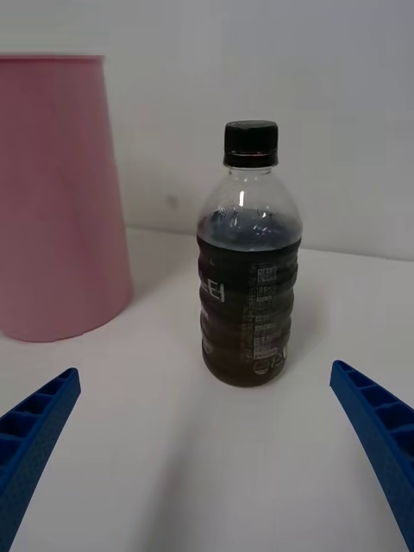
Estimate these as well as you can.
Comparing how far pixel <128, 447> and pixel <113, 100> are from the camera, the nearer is pixel <128, 447>.
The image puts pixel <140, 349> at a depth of 304 millimetres.
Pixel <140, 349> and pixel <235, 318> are 117 millimetres apart.
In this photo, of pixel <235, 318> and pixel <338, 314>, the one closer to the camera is pixel <235, 318>.
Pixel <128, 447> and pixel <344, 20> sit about 433 millimetres from each other.
